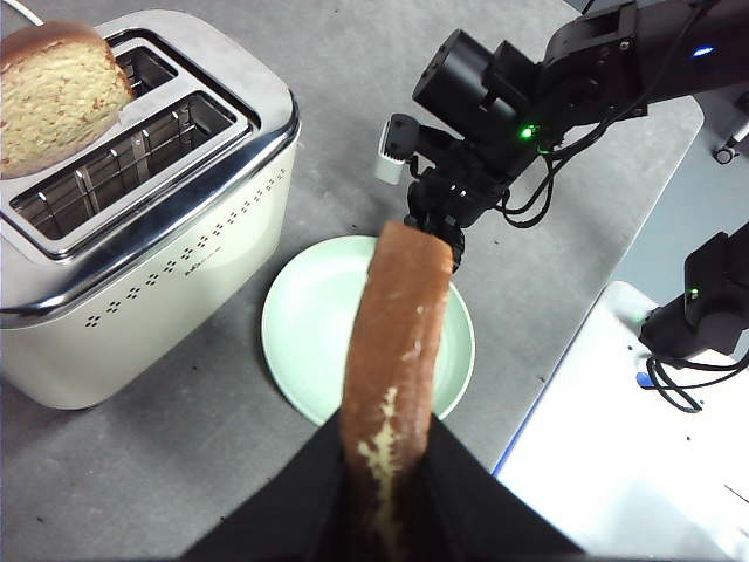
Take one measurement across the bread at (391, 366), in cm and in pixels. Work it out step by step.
True size ≈ 5.3 cm
Endpoints: (367, 538), (412, 228)
Size in pixels = √((412 - 367)² + (538 - 228)²) = 313 px
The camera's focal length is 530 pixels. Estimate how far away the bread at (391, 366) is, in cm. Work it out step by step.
Distance from the camera = focal length × true size / size in pixels = 530 × 5.3 / 313 = 9.0 cm
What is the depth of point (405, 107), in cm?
68.5
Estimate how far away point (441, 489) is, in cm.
8.2
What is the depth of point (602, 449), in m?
0.520
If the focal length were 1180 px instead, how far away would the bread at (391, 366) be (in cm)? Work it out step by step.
Distance from the camera = focal length × true size / size in pixels = 1180 × 5.3 / 313 = 20.0 cm
